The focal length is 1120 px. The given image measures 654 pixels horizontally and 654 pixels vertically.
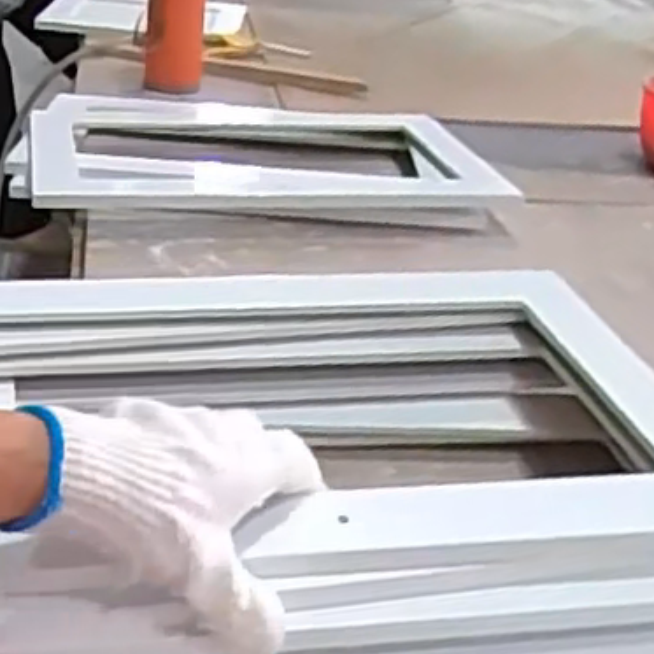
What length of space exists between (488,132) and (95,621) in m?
0.99

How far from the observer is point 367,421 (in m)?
0.70

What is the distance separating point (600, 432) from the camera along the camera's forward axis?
72.5 centimetres

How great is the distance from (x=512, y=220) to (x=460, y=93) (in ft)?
1.98

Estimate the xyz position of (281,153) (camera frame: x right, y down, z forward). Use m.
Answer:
(-0.047, -0.180, 1.156)

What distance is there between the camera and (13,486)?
0.40m

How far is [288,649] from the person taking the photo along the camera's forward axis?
1.618ft

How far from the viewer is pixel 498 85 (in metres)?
1.60

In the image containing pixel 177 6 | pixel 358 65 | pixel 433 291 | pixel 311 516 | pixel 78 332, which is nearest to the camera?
pixel 311 516

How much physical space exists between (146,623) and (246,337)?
24.2 centimetres

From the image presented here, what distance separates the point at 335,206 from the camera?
98.1 centimetres

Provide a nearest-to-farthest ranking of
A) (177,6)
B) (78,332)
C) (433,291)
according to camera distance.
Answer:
(78,332), (433,291), (177,6)

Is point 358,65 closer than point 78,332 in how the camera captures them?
No

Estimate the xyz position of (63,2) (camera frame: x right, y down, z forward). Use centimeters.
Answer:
(-39.1, -48.4, 161.1)

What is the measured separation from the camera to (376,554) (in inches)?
19.84

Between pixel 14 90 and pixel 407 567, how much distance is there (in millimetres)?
2160

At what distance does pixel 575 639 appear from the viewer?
1.742 ft

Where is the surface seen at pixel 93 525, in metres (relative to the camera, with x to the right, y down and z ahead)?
(-0.086, 0.072, 0.416)

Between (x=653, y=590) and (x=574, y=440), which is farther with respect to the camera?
(x=574, y=440)

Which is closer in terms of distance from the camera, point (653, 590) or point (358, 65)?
point (653, 590)

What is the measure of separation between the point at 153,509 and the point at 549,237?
646mm

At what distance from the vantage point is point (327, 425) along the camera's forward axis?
696mm

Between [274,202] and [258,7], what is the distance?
33.33 inches
